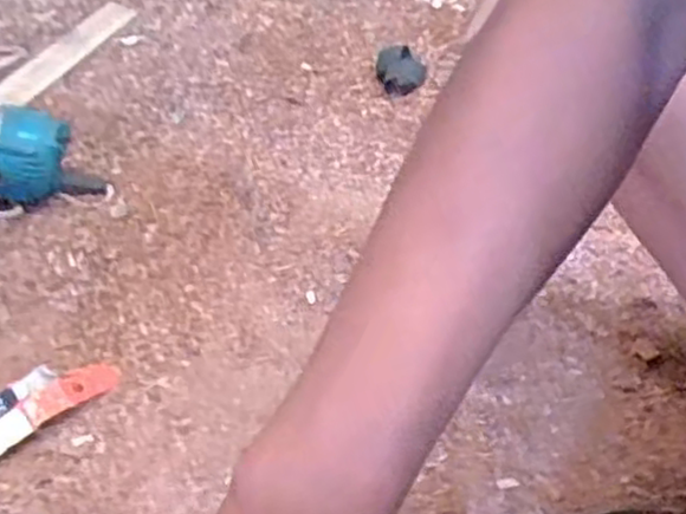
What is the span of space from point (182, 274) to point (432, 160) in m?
0.499

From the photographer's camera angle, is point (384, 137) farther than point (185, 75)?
No

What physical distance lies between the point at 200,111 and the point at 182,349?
1.167 ft

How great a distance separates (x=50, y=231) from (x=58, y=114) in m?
0.196

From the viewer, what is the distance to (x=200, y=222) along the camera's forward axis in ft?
2.684

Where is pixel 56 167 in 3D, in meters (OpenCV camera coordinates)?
(-0.274, -0.088, 0.850)

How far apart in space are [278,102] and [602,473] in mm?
575

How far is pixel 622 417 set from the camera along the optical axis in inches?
23.93

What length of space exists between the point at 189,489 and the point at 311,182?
35.3cm

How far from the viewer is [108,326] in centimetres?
72.6

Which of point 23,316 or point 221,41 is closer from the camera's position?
point 23,316

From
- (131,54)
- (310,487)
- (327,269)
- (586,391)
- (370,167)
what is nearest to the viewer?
(310,487)

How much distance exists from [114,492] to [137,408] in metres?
0.072

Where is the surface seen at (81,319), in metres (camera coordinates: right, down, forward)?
(-0.217, 0.051, 0.741)

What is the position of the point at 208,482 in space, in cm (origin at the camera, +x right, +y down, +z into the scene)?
(-9.1, 15.4, 60.7)

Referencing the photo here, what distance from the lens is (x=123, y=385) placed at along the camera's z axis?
2.224 ft

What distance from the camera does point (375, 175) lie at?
0.864 m

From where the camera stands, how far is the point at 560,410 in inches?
24.22

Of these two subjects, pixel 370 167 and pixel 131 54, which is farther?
pixel 131 54

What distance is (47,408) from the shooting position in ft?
2.110

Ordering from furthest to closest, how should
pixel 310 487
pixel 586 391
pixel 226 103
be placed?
pixel 226 103, pixel 586 391, pixel 310 487

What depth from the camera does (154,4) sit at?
118.2 centimetres

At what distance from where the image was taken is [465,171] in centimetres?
28.8
